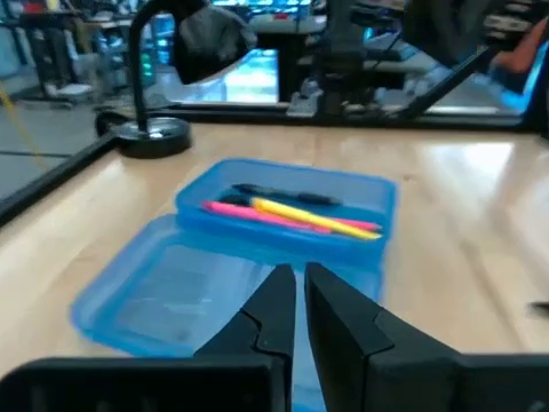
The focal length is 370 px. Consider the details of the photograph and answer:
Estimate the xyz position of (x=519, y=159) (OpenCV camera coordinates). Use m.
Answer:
(0.388, -0.073, 0.598)

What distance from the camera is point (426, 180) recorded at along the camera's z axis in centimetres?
53.1

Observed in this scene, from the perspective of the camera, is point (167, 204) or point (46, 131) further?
point (46, 131)

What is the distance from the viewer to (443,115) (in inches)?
30.17

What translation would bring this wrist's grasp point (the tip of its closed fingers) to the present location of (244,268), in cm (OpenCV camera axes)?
(-3.5, 3.9, 24.0)

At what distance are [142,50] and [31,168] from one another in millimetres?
2688

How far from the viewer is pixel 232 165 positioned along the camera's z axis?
488 mm

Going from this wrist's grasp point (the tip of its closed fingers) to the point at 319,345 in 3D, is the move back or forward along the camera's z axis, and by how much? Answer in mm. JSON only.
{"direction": "back", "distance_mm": 22}

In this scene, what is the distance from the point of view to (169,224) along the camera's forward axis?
1.256ft

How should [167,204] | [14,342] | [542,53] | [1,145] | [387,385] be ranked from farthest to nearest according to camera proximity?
[1,145], [542,53], [167,204], [14,342], [387,385]

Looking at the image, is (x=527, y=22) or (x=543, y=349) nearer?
(x=543, y=349)

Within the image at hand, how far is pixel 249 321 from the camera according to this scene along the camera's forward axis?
70 millimetres

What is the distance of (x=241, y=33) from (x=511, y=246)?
445 mm

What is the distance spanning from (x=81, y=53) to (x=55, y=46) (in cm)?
29.0

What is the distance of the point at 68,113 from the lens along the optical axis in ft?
13.159

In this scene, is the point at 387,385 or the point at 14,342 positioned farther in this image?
the point at 14,342

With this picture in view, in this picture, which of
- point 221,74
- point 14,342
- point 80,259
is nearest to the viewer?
point 14,342

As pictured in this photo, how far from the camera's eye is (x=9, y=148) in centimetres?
309.2

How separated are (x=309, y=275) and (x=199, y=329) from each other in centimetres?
21.5

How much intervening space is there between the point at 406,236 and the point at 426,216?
53 mm

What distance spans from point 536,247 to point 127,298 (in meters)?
0.405

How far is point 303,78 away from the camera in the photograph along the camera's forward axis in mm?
1164

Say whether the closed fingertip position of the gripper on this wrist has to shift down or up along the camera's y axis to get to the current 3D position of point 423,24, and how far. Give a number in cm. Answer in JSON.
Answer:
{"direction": "up", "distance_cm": 19.9}

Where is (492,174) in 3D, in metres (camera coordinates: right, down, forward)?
(0.315, -0.045, 0.546)

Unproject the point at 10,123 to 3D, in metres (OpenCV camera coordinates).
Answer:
(-2.748, -0.864, 3.723)

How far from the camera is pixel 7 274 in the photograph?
34.3 centimetres

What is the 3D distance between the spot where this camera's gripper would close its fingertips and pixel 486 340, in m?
0.243
